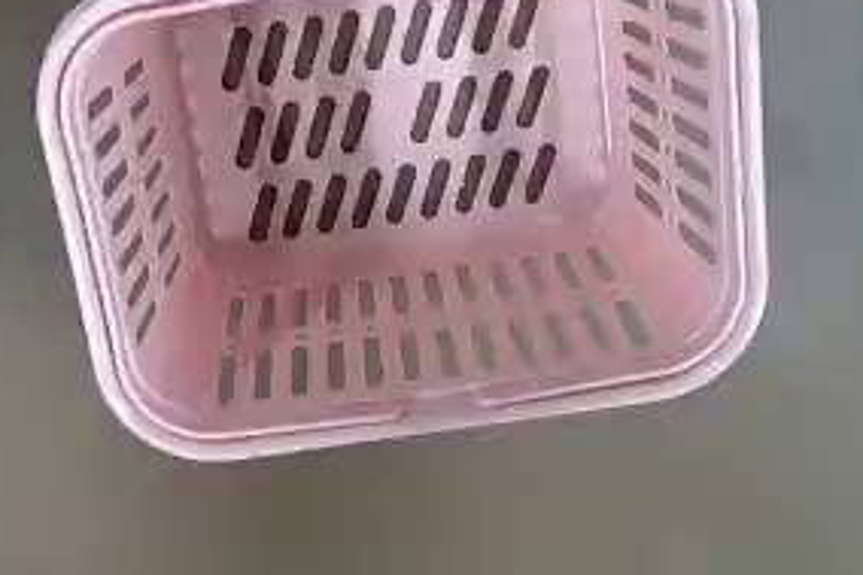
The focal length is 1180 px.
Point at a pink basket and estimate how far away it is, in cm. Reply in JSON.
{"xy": [436, 181], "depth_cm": 61.2}
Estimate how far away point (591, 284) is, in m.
0.560
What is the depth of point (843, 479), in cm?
66.3
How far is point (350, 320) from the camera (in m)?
0.568
